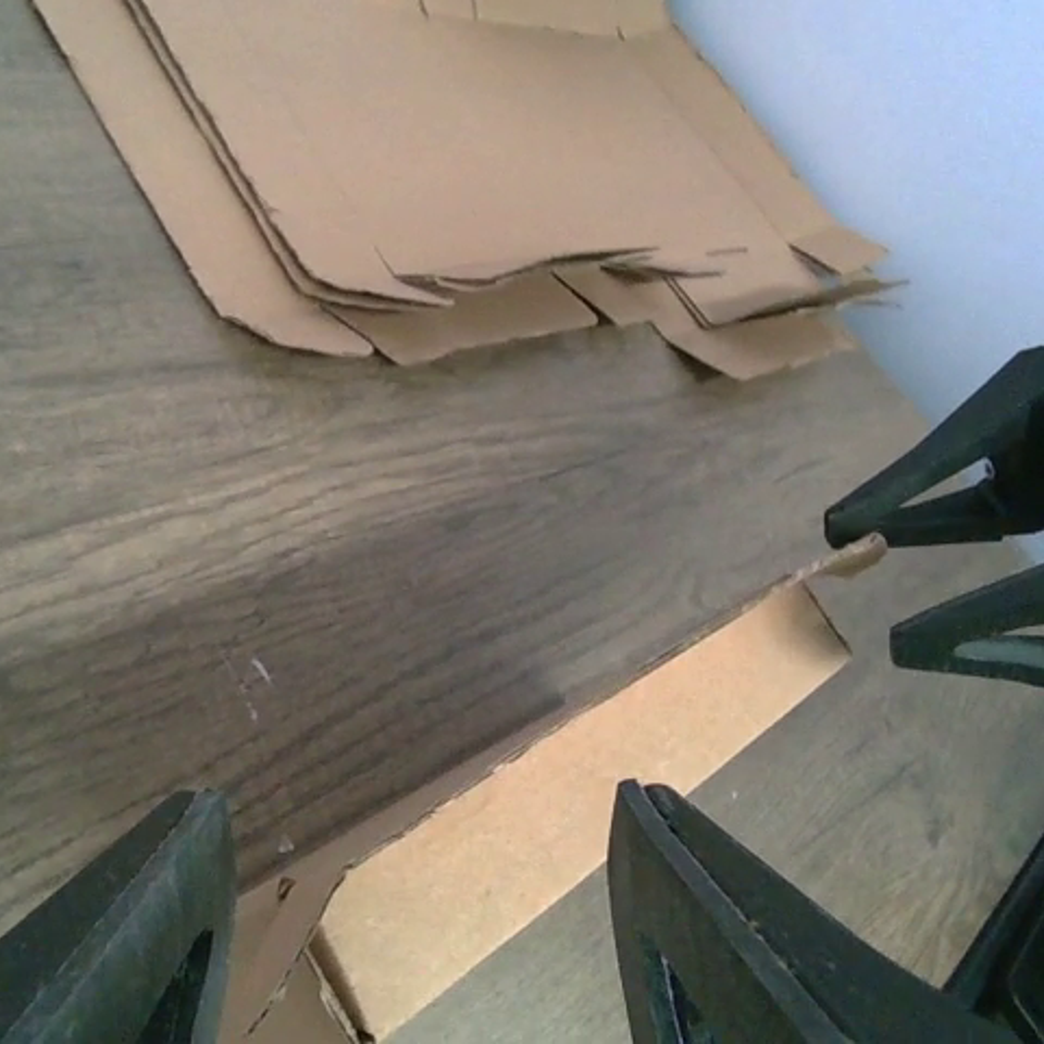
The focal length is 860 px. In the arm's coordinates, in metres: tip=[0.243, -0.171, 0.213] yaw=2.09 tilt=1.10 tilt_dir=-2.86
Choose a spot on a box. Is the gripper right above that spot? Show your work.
Box: at (349, 945)
Going straight down, the gripper lands at: (120, 1015)
Error right in the picture: about 0.019 m
Error up in the picture: about 0.001 m
Picture right, in the arm's axes = (cos(yaw), sin(yaw)) = (cos(2.09), sin(2.09)) = (-0.496, 0.868)
Picture up, in the arm's axes = (-sin(yaw), cos(yaw)) = (-0.868, -0.496)
Move = error right * picture right + error up * picture up = 0.019 * (-0.496, 0.868) + 0.001 * (-0.868, -0.496) = (-0.010, 0.016) m
New position = tip + move = (0.243, -0.171) + (-0.010, 0.016) = (0.233, -0.155) m
Distance to move = sqrt((-0.010)^2 + 0.016^2) = 0.019 m
Lined up (within 0.02 m)? 0.019 < 0.02, so yes
